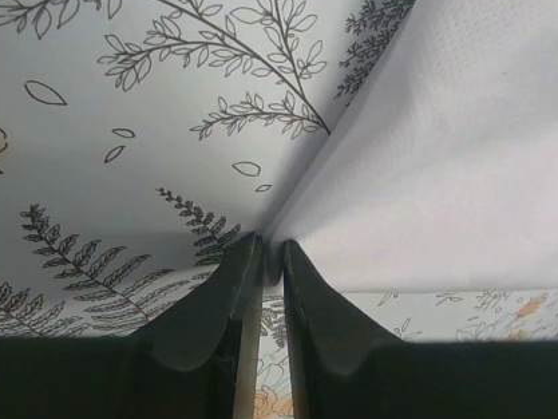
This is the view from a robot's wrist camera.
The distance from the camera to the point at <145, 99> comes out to 4.2 inches.
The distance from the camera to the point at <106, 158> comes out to 4.4 inches.
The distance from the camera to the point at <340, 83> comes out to 5.0 inches.
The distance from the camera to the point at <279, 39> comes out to 4.4 inches.
